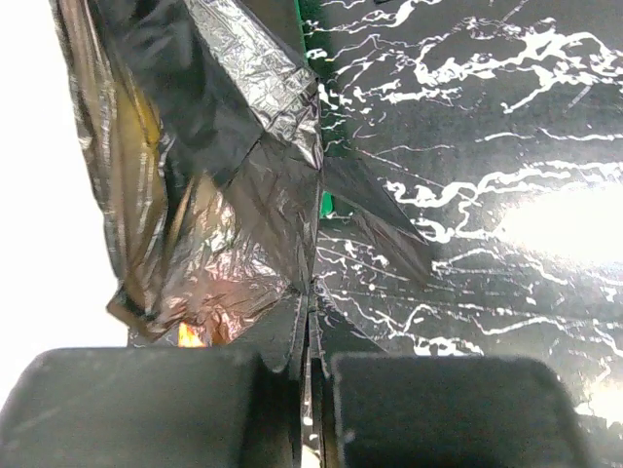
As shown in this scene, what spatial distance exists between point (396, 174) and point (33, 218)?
1.649 feet

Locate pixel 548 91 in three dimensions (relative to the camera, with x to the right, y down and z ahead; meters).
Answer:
(0.234, -0.146, 0.373)

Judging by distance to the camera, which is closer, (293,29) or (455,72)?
(455,72)

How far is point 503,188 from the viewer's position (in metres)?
0.39

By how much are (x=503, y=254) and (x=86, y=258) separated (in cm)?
59.6

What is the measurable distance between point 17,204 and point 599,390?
71.4 cm

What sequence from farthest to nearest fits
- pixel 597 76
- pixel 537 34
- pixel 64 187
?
pixel 64 187 > pixel 537 34 > pixel 597 76

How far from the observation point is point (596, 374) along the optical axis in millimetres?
349

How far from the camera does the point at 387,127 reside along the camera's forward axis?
45.0 cm

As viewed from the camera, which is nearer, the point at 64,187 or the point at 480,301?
the point at 480,301

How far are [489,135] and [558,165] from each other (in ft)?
0.24

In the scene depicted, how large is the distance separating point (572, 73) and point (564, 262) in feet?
0.60

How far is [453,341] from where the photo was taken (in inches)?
16.10

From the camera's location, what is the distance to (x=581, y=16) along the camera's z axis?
36.2 centimetres

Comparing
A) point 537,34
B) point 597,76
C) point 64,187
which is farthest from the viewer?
point 64,187

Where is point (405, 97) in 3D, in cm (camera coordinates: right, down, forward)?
(10.8, -16.4, 44.1)

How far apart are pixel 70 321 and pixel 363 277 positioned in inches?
18.13

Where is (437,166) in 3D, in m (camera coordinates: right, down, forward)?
(0.139, -0.079, 0.422)

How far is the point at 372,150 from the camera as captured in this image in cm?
45.9

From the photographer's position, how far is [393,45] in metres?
0.45

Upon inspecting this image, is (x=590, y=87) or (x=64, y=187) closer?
(x=590, y=87)

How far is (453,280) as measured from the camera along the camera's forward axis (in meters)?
0.41

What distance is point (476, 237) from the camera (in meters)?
0.40
